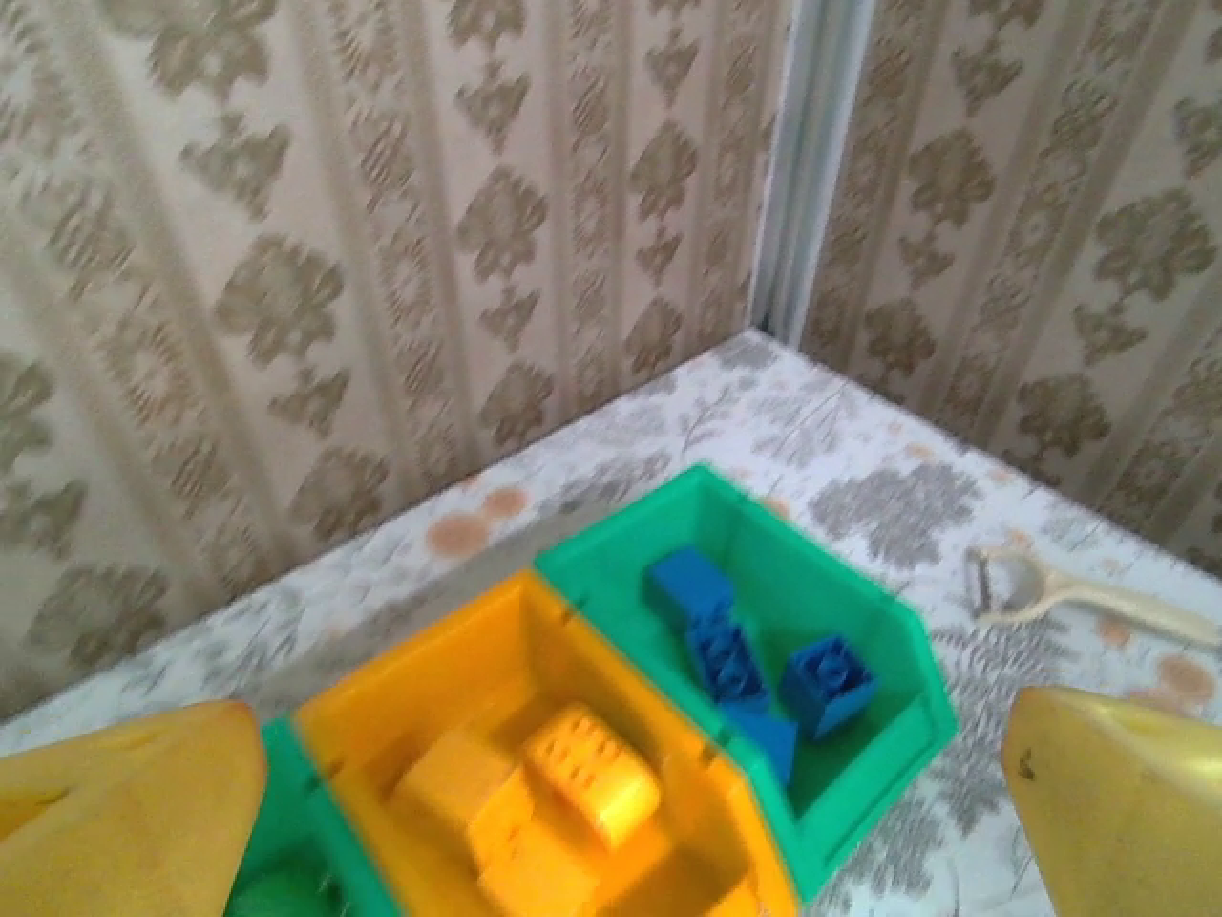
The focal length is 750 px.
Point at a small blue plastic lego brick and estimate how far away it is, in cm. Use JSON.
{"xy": [829, 686], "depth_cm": 36.0}
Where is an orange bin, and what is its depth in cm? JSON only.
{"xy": [510, 772], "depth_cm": 29.8}
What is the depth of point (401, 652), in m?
0.321
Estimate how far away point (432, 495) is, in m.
0.531
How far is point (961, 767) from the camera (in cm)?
37.1
